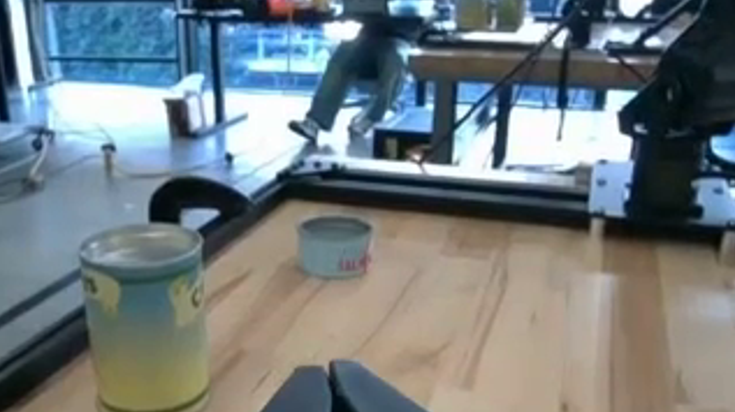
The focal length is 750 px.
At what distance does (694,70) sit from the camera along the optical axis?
26.56 inches

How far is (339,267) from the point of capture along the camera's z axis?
2.014 ft

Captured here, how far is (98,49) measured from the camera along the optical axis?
208.09 inches

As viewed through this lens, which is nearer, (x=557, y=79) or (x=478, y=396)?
(x=478, y=396)

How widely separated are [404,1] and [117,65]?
87.78 inches

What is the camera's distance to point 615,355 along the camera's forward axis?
508mm

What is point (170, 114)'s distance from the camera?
15.555 ft

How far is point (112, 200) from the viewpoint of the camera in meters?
3.535

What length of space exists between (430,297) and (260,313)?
0.131 meters

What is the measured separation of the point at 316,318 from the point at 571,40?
165.5cm

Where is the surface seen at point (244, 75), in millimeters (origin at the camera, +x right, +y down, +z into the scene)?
(-820, -855, 4937)

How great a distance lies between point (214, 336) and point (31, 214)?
3.139m

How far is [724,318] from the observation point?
56.8 cm

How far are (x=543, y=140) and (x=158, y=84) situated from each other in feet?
10.167

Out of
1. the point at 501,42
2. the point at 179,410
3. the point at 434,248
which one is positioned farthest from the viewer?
the point at 501,42

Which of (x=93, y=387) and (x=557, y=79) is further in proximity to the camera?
(x=557, y=79)

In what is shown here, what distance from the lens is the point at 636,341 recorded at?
0.527 meters

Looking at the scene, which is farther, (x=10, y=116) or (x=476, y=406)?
(x=10, y=116)

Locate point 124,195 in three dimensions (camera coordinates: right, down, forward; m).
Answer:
(-1.199, -0.055, 3.576)

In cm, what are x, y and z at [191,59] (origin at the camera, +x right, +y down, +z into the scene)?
(-120.2, -99.4, 504.6)

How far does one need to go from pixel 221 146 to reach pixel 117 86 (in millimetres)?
1431

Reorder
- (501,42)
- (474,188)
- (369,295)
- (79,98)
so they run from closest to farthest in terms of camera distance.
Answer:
(369,295)
(474,188)
(501,42)
(79,98)

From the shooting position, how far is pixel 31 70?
5133mm
